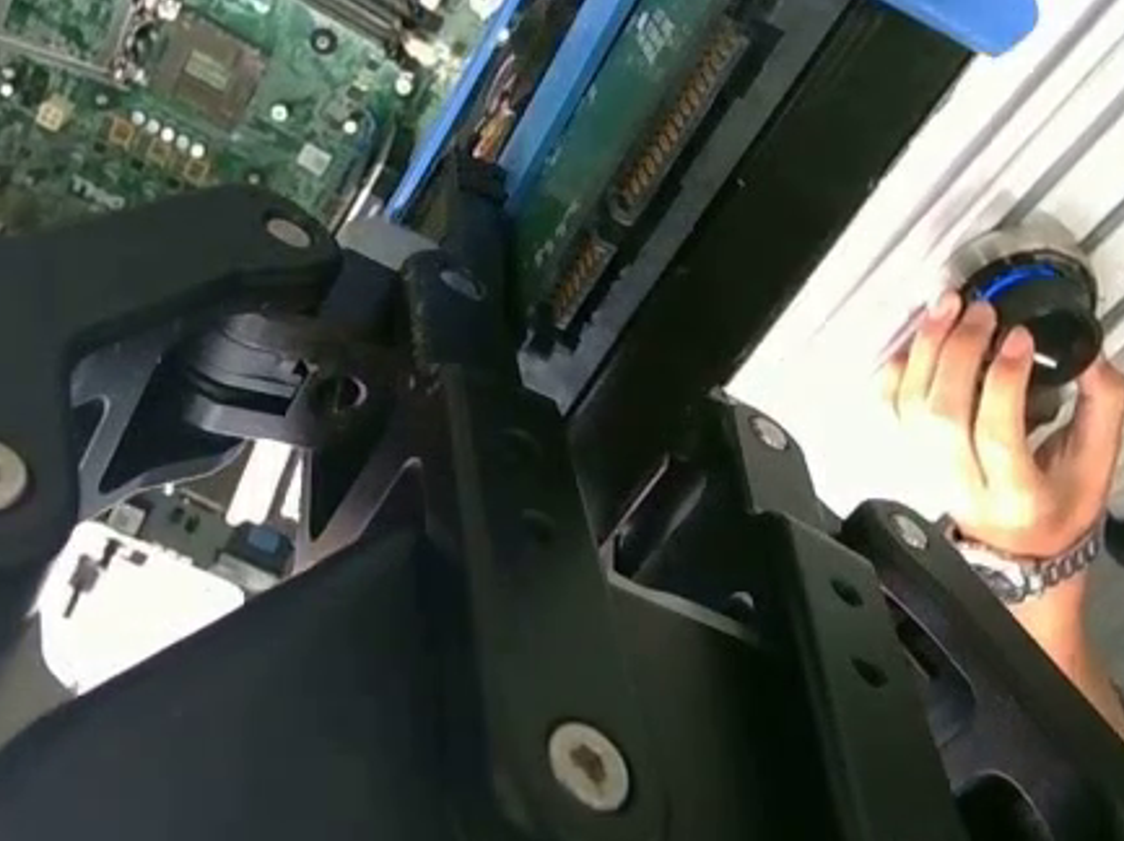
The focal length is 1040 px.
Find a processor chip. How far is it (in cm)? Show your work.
Position in the image: (208, 68)
Edges: (163, 48), (254, 93)
Size in pixels = sqrt((254 - 163)^2 + (93 - 48)^2) = 102 px
True size ≈ 4.3 cm
Depth = focal length * true size / size in pixels = 1040 * 4.3 / 102 = 43.8 cm
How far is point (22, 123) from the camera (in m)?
0.467
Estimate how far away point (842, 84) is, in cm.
11.1
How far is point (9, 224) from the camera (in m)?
0.491
